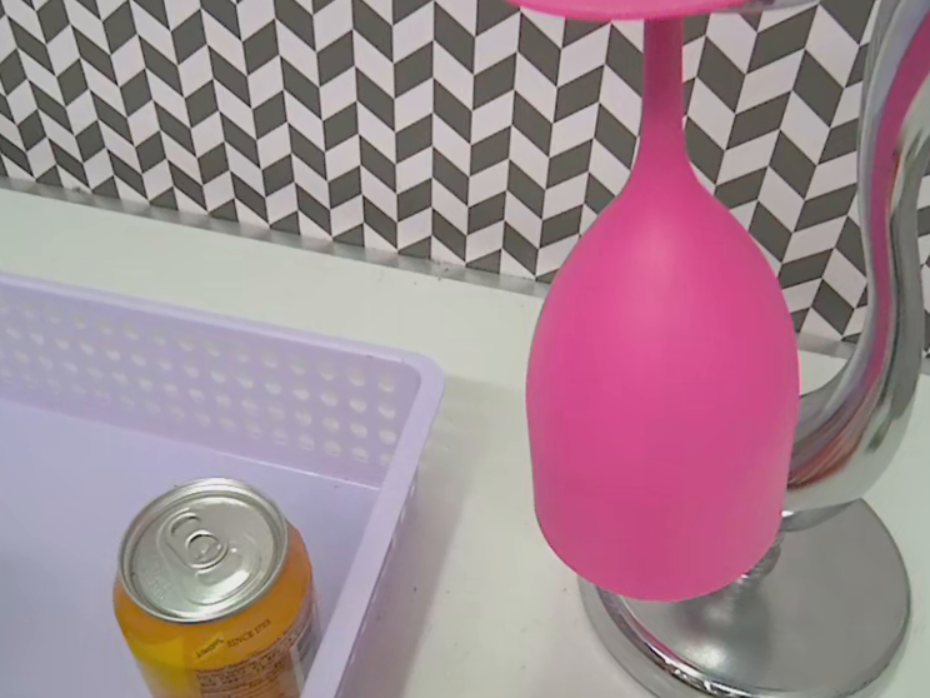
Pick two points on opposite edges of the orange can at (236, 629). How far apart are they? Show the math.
True size ≈ 6.0 cm
Edges: (143, 675), (312, 593)
Apparent size = √((312 − 143)² + (675 − 593)²) = 188 px
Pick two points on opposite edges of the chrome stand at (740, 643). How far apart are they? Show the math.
True size ≈ 13.1 cm
Edges: (632, 675), (909, 594)
Apparent size = √((909 − 632)² + (675 − 594)²) = 289 px
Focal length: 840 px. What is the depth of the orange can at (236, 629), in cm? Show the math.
Distance = focal length × true size ÷ apparent size = 840 × 6.0 ÷ 188 = 26.8 cm
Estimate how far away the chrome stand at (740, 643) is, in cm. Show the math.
Distance = focal length × true size ÷ apparent size = 840 × 13.1 ÷ 289 = 38.1 cm
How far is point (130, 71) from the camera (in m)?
0.538
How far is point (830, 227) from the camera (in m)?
0.463
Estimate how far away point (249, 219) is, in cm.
58.6
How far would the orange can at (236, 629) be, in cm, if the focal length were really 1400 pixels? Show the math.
Distance = focal length × true size ÷ apparent size = 1400 × 6.0 ÷ 188 = 44.7 cm
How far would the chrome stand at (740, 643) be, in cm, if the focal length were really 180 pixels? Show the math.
Distance = focal length × true size ÷ apparent size = 180 × 13.1 ÷ 289 = 8.2 cm
